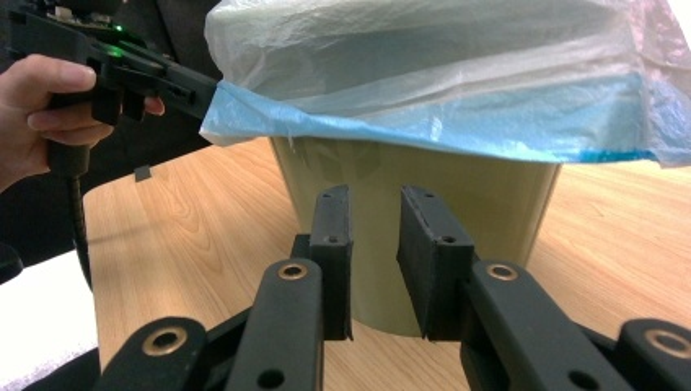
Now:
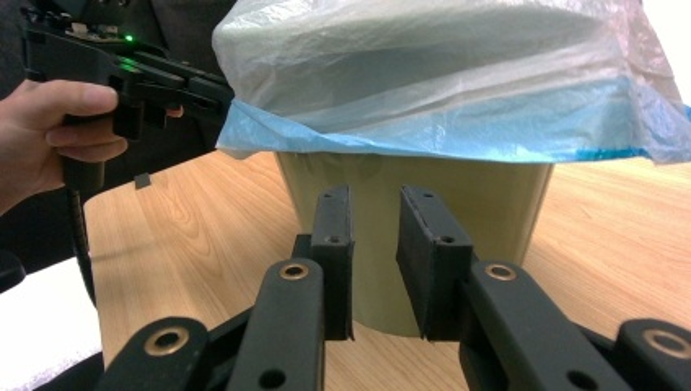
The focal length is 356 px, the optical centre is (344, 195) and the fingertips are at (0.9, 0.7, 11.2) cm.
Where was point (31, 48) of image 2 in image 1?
[12, 27]
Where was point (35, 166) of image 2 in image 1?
[23, 148]
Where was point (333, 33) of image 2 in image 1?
[326, 14]
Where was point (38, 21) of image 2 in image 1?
[28, 4]
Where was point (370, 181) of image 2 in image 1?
[369, 178]
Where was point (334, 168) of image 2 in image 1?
[331, 162]
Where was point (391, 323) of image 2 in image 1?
[393, 323]
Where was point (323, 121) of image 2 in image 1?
[314, 108]
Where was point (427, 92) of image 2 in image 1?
[425, 81]
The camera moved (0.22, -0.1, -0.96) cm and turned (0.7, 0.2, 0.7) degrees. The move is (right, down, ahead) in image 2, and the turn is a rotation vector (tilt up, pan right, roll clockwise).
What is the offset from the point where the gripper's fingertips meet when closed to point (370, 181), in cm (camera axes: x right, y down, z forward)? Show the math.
In image 1: (369, 178)
Lens distortion: small
Without the rotation = (369, 178) rotated by (-0.7, -0.2, -0.7) degrees = (368, 182)
Parallax in x = 368 - 370 = -2 px, too small to triangulate
Depth by eye ≈ 18.5 cm
Right of the camera = (x - centre x) * depth / focal length = (370 - 344) * 18.5 / 356 = 1.4 cm
Down from the camera = (y - centre y) * depth / focal length = (181 - 195) * 18.5 / 356 = -0.7 cm
From the fingertips = (right, down, depth) - fingertips = (1.4, -0.7, 18.5) - (0.9, 0.7, 11.2) = (0.5, -1.4, 7.3) cm
If I closed now, would that point be between the fingertips? no
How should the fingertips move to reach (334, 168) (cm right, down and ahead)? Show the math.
In image 1: (331, 162)
Lens distortion: small
Without the rotation = (331, 162) rotated by (-0.7, -0.2, -0.7) degrees = (329, 167)
Parallax in x = 329 - 334 = -5 px, too small to triangulate
Depth by eye ≈ 18.7 cm
Right of the camera = (x - centre x) * depth / focal length = (334 - 344) * 18.7 / 356 = -0.5 cm
Down from the camera = (y - centre y) * depth / focal length = (168 - 195) * 18.7 / 356 = -1.4 cm
From the fingertips = (right, down, depth) - fingertips = (-0.5, -1.4, 18.7) - (0.9, 0.7, 11.2) = (-1.4, -2.1, 7.5) cm
If I closed now, would that point be between the fingertips? no
